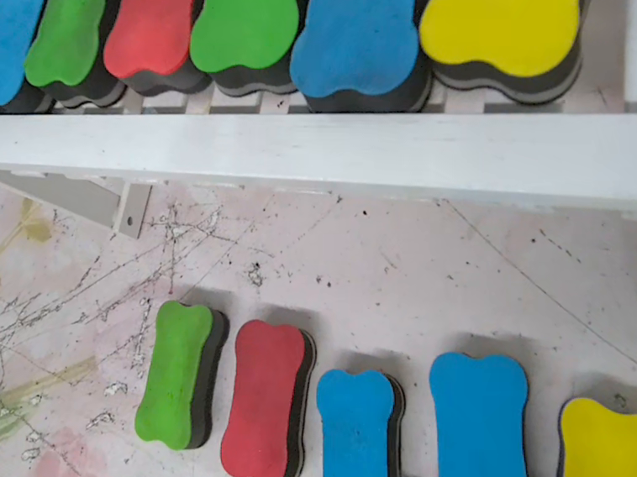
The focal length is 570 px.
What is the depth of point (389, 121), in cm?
15.9
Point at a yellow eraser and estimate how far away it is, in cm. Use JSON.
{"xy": [613, 447], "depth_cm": 21.4}
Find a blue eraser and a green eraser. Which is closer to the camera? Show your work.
Blue eraser: pixel (479, 387), depth: about 24.1 cm
Green eraser: pixel (176, 405), depth: about 30.1 cm
Comparison: 24.1 < 30.1
Closer: blue eraser
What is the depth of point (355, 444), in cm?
25.7
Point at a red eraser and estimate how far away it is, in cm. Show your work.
Position in the image: (260, 450)
Edges: (232, 399), (303, 409)
Apparent size = sqrt((303 - 232)^2 + (409 - 399)^2) = 72 px
Physical size: about 3.7 cm
Depth = focal length * physical size / apparent size = 570 * 3.7 / 72 = 29.3 cm
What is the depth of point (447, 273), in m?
0.28
